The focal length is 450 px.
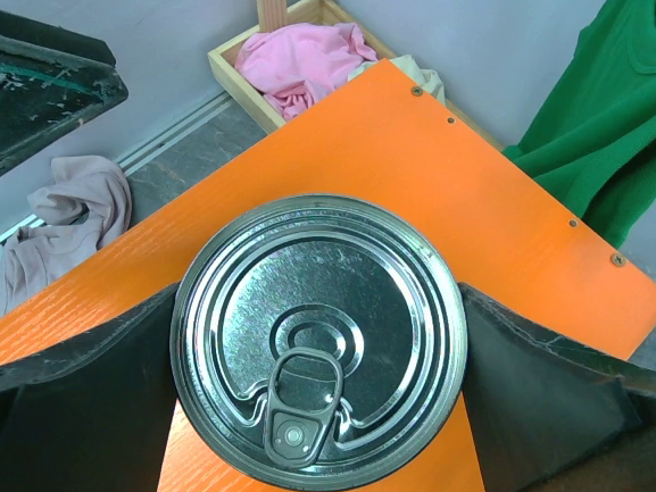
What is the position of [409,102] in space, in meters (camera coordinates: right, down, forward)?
(0.056, -0.097, 0.302)

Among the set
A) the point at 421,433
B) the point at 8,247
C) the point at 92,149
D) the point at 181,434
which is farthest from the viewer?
the point at 92,149

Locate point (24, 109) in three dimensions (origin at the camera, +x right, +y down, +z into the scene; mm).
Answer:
(-101, -45, 146)

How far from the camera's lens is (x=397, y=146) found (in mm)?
287

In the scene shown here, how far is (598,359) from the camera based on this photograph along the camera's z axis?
85mm

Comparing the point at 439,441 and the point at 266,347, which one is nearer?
the point at 266,347

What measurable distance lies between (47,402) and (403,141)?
0.257 meters

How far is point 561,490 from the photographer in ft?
0.260

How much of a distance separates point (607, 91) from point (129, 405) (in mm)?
385

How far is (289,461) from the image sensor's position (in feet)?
0.345

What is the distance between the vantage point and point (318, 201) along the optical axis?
125 millimetres

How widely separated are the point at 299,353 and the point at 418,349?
31 millimetres

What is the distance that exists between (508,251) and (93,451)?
0.236 metres

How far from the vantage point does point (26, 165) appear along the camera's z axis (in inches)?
24.12

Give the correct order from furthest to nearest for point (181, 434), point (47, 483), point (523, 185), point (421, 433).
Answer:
point (523, 185), point (181, 434), point (421, 433), point (47, 483)

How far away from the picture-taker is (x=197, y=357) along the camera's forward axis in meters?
0.117

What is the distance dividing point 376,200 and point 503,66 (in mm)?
425

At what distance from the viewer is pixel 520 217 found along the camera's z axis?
269 millimetres

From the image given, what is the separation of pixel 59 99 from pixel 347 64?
60.8 cm

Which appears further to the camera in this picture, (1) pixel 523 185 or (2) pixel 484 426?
(1) pixel 523 185

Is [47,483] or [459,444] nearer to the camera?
[47,483]

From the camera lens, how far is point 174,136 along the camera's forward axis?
2.342 feet

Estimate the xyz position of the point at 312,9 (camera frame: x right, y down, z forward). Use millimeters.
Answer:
(-28, -410, 765)
